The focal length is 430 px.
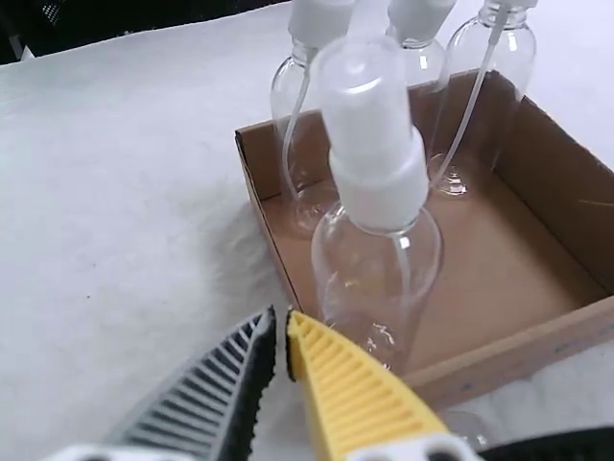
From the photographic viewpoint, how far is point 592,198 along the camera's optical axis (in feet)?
0.67

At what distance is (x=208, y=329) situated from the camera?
0.689ft

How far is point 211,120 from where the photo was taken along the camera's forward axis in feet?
1.04

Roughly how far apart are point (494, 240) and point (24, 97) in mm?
358

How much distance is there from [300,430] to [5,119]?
0.31 metres

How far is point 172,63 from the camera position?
36.4 cm

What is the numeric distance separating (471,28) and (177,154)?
0.19 m

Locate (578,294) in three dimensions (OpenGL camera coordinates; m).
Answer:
(0.133, -0.032, -0.214)

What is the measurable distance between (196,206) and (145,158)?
6.0 cm

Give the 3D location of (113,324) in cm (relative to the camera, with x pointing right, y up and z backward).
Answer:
(-9.6, -4.7, -21.4)

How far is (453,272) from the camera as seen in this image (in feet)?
0.73

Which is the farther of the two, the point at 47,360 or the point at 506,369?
the point at 47,360

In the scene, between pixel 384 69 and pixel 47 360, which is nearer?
pixel 384 69

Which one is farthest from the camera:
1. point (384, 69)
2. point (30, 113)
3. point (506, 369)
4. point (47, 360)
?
point (30, 113)

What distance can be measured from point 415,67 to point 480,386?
0.13 metres

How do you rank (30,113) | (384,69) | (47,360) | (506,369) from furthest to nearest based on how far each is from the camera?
(30,113)
(47,360)
(506,369)
(384,69)

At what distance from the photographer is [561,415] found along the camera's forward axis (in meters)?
0.18

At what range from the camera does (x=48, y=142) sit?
0.30 metres

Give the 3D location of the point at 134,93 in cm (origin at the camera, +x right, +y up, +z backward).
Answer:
(-13.5, 10.6, -33.9)

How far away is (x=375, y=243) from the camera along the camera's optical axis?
12.3cm

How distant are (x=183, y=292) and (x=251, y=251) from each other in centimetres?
4.2

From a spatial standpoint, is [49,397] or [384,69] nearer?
[384,69]

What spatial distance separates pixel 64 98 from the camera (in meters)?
0.34
